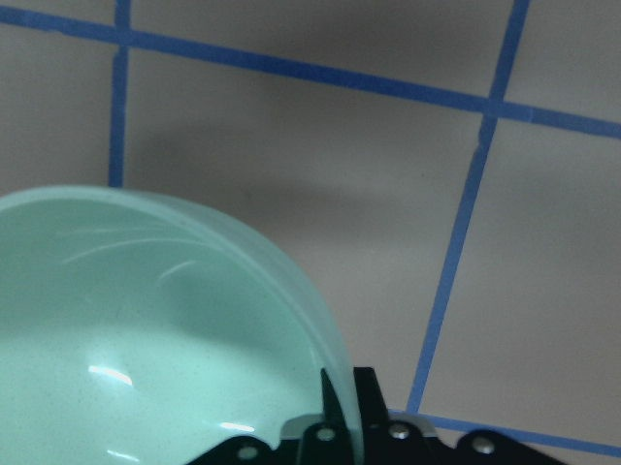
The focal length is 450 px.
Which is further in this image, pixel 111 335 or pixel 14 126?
pixel 14 126

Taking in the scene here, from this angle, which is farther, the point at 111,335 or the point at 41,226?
the point at 111,335

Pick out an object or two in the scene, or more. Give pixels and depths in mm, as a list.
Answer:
- green bowl [147,329]: 171 mm

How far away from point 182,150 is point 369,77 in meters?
0.128

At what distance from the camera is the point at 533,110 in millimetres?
282

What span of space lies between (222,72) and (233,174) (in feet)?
0.211

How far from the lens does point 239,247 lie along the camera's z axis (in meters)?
0.169

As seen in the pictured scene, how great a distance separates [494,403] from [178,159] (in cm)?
29.3

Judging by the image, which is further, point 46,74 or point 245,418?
point 46,74

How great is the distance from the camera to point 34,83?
0.933 ft

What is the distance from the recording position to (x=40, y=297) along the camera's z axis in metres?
0.157

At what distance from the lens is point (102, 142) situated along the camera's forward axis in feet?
0.966

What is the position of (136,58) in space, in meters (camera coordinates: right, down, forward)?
(-0.110, -0.109, 0.279)

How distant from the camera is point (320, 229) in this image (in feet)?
1.009

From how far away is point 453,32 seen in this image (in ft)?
0.887

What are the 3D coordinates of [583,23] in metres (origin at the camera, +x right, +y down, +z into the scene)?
(0.161, -0.126, 0.267)

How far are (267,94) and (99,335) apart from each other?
17.8 centimetres

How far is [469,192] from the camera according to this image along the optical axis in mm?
297
